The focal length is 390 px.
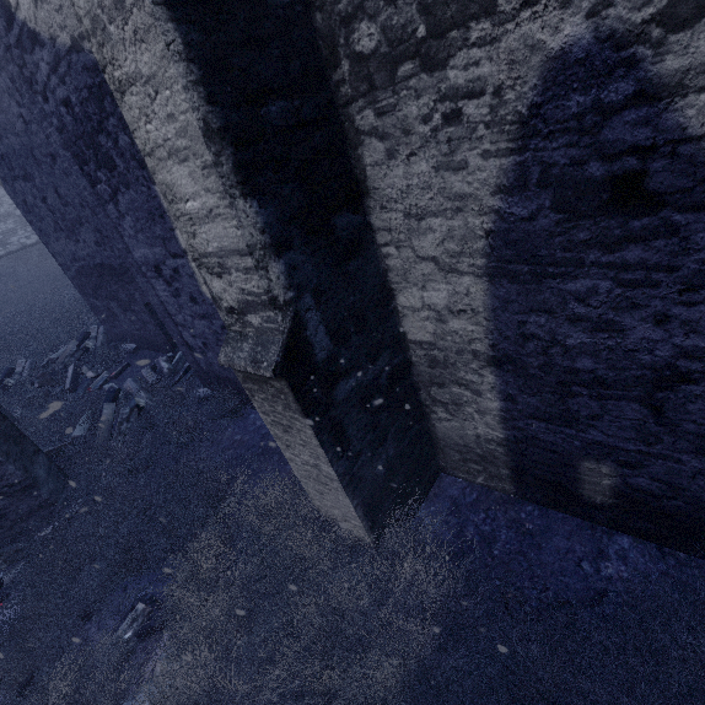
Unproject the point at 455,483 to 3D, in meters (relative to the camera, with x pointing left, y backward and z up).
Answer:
(-1.04, -4.01, -1.33)

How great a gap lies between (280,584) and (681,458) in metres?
3.16

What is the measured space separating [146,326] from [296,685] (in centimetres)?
833

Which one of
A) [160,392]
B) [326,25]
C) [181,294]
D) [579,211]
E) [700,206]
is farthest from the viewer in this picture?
[160,392]

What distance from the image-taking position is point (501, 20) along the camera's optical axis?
5.69ft

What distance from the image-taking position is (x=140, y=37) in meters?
1.73

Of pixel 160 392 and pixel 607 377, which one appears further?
pixel 160 392

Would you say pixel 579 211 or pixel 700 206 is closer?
pixel 700 206

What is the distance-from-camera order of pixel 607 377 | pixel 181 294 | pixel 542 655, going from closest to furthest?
pixel 607 377, pixel 542 655, pixel 181 294

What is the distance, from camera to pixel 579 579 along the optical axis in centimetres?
297

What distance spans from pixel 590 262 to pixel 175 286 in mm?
4957

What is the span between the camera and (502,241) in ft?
7.62

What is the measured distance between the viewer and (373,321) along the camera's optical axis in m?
3.01

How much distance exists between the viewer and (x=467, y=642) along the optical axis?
2605mm

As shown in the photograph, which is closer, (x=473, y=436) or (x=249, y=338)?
(x=249, y=338)

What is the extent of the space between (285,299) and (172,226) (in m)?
2.93

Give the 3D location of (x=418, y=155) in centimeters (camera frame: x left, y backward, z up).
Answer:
(-39, -232, 118)

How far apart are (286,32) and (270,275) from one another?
4.29ft

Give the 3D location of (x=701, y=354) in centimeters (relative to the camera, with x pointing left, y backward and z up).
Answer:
(-184, -205, -1)

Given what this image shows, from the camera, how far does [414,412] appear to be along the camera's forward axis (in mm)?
3620

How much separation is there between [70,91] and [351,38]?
367 cm

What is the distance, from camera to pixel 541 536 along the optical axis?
3.32 m

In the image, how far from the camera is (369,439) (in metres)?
3.13
